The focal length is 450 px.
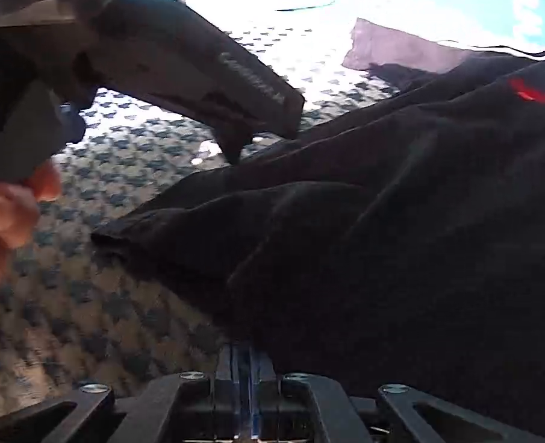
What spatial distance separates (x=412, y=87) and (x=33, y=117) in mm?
310

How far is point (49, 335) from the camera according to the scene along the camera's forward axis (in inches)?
7.34

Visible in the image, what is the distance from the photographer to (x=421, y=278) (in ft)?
0.62

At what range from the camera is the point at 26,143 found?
0.429 feet

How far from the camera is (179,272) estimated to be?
0.20m

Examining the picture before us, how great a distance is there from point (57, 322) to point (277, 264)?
0.11 metres

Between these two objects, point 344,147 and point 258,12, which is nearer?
point 344,147

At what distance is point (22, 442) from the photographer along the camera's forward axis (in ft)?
0.21

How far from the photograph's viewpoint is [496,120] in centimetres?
30.5

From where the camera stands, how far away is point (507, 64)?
39.6 cm

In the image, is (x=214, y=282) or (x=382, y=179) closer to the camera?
(x=214, y=282)

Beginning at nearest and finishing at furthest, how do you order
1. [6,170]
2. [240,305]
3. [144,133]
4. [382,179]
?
[6,170], [240,305], [382,179], [144,133]

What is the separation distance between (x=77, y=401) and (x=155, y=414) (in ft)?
0.06

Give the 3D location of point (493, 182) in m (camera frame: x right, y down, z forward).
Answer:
(0.129, -0.024, 0.240)

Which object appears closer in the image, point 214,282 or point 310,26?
point 214,282

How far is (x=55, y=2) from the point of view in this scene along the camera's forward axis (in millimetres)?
89

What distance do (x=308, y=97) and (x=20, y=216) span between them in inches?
11.59

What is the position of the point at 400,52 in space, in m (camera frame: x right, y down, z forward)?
(0.128, -0.169, 0.413)

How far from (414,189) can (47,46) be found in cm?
18.1

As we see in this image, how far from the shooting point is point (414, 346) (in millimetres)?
165

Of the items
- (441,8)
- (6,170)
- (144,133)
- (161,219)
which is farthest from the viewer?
(441,8)

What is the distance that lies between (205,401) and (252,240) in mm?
115

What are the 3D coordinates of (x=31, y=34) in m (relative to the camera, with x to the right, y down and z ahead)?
(-0.067, -0.055, 0.106)
